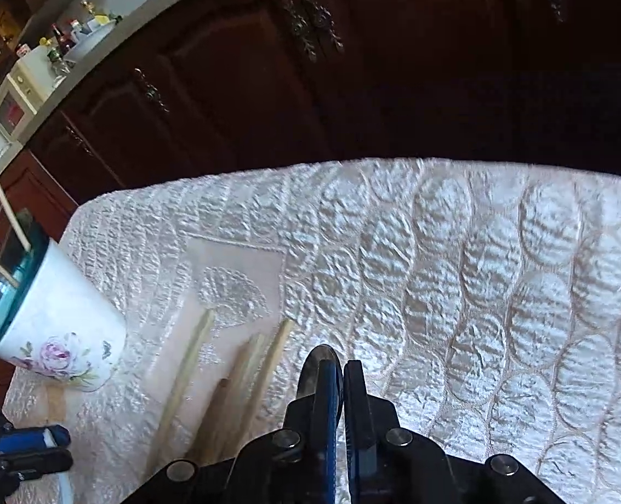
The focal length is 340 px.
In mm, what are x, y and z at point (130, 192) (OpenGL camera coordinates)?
(-204, 72, -342)

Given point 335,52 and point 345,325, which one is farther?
point 335,52

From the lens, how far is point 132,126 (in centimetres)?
79.4

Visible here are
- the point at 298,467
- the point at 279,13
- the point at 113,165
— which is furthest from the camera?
the point at 113,165

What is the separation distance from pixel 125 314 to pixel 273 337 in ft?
0.61

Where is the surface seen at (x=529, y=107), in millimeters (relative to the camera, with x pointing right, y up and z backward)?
(397, 282, -492)

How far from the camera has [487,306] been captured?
143mm

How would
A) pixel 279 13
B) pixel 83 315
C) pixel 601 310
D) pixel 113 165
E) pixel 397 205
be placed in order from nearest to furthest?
pixel 601 310 < pixel 397 205 < pixel 83 315 < pixel 279 13 < pixel 113 165

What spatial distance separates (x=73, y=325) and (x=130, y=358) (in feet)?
0.19

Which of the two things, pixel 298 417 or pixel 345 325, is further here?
pixel 345 325

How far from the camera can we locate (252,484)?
0.192 feet

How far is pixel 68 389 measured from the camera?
0.869 feet

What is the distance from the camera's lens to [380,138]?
0.67 metres

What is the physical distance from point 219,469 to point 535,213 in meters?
0.16

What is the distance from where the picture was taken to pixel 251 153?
31.49 inches

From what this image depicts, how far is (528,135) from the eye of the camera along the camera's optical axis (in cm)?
53.5

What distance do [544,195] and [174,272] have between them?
270 millimetres

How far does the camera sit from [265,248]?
0.22 metres

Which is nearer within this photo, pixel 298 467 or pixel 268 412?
pixel 298 467

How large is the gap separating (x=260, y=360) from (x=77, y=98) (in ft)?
3.22

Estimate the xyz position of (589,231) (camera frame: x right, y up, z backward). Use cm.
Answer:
(12.9, 1.4, -11.8)

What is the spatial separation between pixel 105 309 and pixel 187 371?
116mm

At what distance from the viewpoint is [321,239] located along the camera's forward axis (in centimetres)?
19.5
